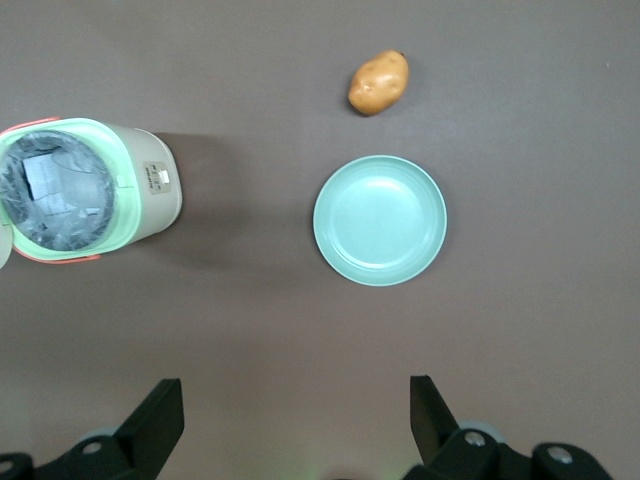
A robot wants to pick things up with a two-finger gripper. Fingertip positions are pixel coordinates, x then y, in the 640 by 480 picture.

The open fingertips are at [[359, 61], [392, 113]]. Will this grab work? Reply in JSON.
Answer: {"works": true}

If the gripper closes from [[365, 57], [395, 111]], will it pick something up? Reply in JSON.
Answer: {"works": true}

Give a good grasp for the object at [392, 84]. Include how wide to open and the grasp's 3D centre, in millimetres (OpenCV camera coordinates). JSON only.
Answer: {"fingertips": [[362, 58], [394, 112]], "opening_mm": 86, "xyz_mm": [77, -218, 541]}

